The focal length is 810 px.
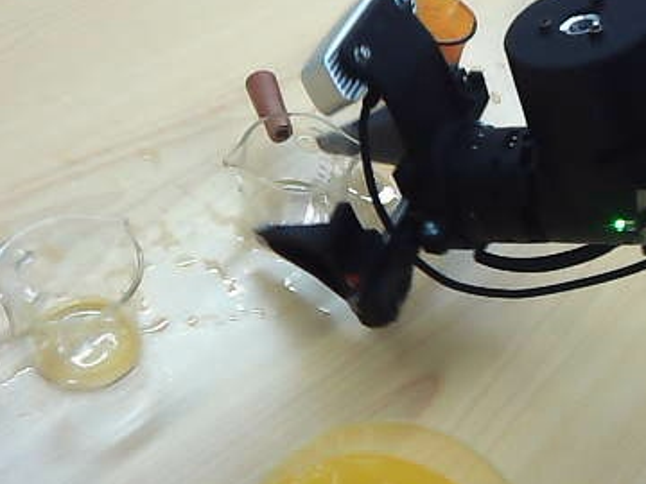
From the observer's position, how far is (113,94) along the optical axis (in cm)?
53.1

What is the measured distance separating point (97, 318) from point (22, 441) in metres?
0.070

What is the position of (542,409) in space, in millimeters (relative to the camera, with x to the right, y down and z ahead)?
(115, 88, 415)

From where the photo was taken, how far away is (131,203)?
1.565 feet

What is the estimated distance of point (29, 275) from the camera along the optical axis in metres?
0.441

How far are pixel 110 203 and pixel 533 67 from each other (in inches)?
10.50

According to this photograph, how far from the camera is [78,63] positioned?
0.546m

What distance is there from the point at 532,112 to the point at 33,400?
26.1cm

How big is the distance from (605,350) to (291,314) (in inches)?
6.96

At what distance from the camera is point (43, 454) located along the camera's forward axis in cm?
38.1

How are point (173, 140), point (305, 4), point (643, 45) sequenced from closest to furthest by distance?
point (643, 45) < point (173, 140) < point (305, 4)

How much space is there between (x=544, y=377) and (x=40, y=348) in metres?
0.255

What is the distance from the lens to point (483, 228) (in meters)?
0.373

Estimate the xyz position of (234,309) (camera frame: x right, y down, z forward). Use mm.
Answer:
(-46, 36, 439)

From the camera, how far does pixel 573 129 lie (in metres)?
0.309

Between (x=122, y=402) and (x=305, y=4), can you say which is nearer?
(x=122, y=402)

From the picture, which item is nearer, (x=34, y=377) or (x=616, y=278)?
(x=34, y=377)

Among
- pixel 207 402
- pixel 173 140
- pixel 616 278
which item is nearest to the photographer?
pixel 207 402

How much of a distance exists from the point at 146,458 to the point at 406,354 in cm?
13.8

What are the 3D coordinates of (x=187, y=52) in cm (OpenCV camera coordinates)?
(-8.9, -12.6, 56.4)

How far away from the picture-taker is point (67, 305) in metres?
0.431

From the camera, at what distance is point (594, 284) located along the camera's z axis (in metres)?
0.464
